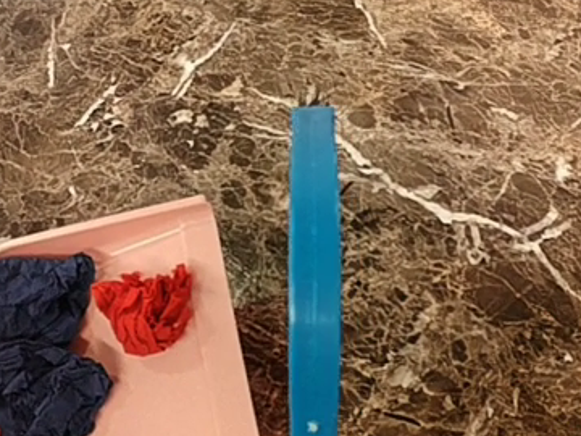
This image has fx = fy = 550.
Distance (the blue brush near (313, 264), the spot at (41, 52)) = 405 millimeters
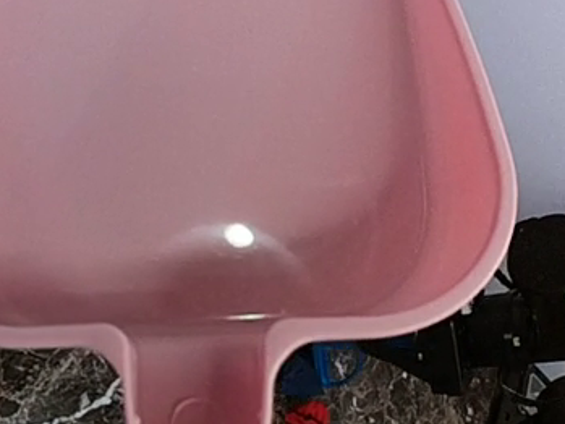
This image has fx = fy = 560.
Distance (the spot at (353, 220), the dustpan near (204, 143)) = 42 millimeters
